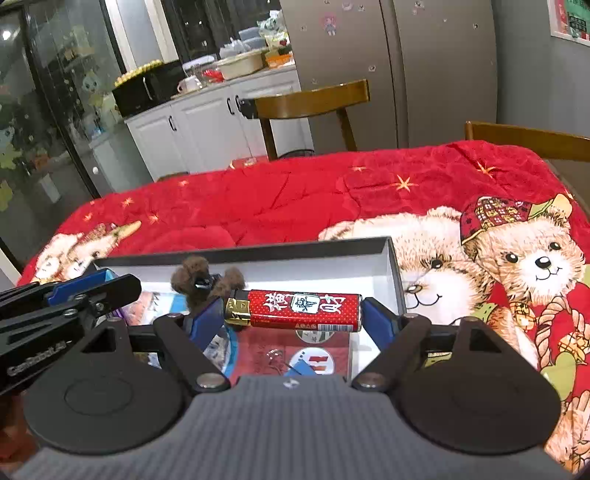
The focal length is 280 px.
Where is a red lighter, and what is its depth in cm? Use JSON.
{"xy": [298, 310], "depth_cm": 13.5}
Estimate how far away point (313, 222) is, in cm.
28.5
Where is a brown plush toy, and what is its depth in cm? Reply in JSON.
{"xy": [191, 274], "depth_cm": 18.7}
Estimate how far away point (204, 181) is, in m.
0.418
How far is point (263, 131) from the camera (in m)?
0.976
